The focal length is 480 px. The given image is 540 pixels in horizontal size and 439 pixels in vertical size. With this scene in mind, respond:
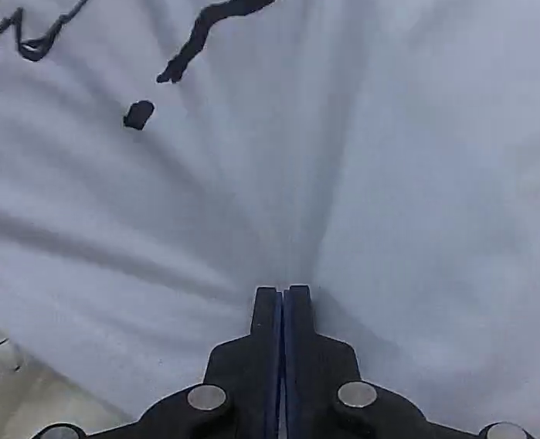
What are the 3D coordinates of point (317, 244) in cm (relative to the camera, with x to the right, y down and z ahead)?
(1.3, 0.7, 12.6)

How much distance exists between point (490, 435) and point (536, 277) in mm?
62

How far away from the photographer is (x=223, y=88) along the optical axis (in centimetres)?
13.8

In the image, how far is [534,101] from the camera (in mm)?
120

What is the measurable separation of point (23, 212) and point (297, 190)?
9.2cm

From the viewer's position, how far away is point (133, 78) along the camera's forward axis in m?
0.14

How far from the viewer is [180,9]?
142 mm

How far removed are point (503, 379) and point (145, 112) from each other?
12.9cm

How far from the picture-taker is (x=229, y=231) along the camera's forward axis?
13.1 centimetres

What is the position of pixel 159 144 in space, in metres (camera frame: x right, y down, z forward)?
(-0.033, -0.022, 0.139)

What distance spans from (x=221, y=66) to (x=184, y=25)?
0.02m

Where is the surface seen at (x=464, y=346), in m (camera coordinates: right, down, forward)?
(0.051, 0.034, 0.116)

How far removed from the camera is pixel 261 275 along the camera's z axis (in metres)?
0.13

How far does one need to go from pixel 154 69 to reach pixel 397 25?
0.08 meters

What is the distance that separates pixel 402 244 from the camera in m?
0.12

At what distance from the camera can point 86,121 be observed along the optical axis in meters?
0.14

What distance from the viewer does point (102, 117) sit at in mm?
143

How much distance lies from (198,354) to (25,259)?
2.76 inches
